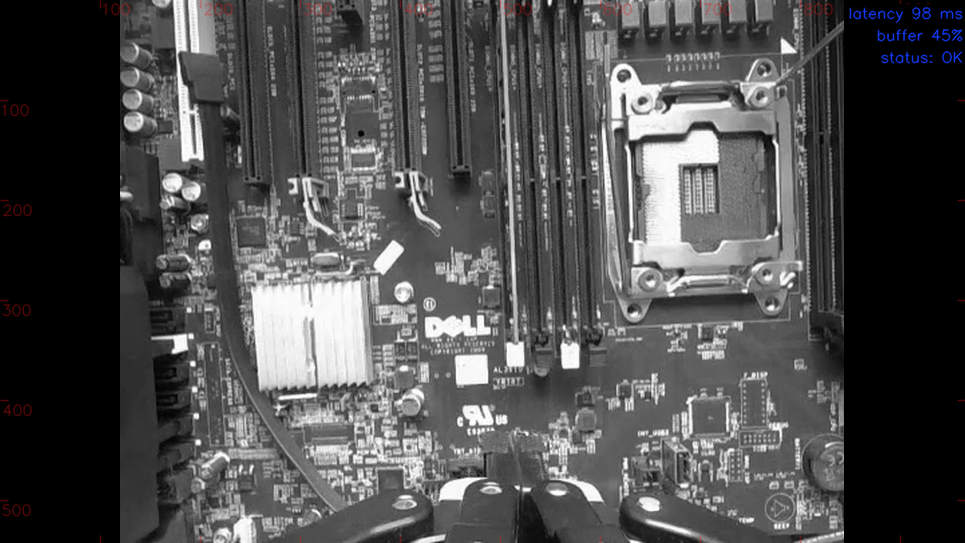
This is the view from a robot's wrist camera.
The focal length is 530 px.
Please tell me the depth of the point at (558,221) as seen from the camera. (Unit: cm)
21.2 cm
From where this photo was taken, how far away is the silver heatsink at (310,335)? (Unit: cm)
20.8 cm
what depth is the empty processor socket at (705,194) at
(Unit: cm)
21.3 cm
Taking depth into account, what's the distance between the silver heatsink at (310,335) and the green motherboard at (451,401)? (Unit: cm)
6.3 cm
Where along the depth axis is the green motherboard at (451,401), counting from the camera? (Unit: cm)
21.5 cm
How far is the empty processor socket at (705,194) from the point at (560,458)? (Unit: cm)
12.2 cm
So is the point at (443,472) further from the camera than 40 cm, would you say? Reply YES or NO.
NO
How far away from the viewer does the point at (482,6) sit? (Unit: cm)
21.5 cm
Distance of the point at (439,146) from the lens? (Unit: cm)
21.5 cm
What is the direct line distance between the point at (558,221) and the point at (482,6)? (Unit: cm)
9.2 cm
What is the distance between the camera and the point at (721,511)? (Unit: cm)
21.5 cm
